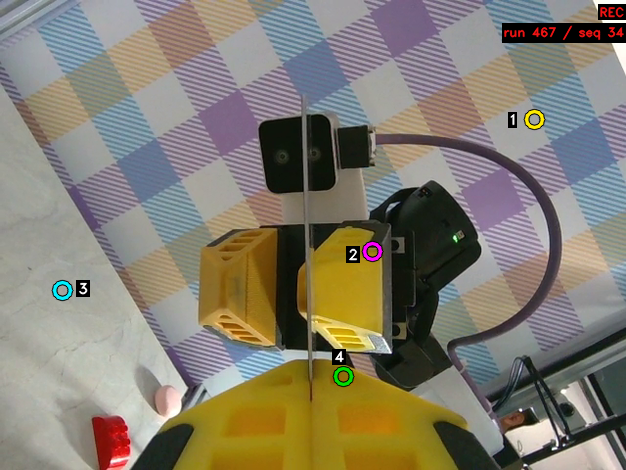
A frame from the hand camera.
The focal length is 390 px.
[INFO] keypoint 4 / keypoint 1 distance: 0.761 m
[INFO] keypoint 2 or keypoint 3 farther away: keypoint 3
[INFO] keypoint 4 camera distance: 0.080 m
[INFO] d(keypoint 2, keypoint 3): 0.525 m
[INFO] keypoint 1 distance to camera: 0.683 m
